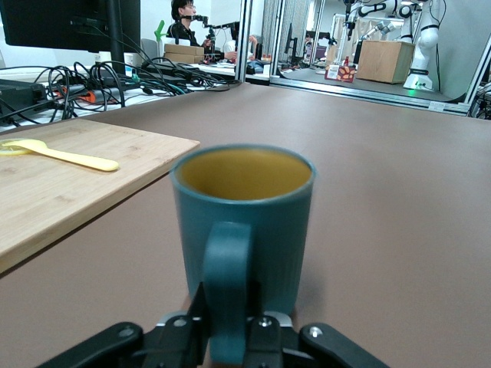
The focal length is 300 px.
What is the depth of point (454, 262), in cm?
27.3
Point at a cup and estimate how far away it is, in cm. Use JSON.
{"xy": [249, 218], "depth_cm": 13.4}
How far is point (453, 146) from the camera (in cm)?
70.1
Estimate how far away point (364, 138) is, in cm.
67.9
